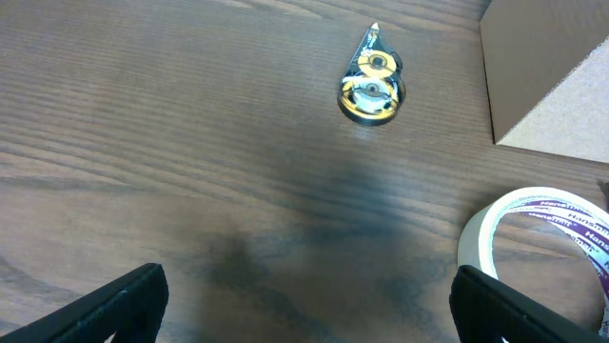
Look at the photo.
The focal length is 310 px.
lateral offset of the white tape roll at (569, 212) from the gripper fingers? Use a full sentence. Answer: The off-center distance of the white tape roll at (569, 212) from the gripper centerline is 15.1 centimetres to the right.
In the direction the gripper is pointing, how far off is the white tape roll at (569, 212)? Use a full sentence. Answer: In the gripper's forward direction, the gap from the tips to the white tape roll at (569, 212) measures 7.7 centimetres.
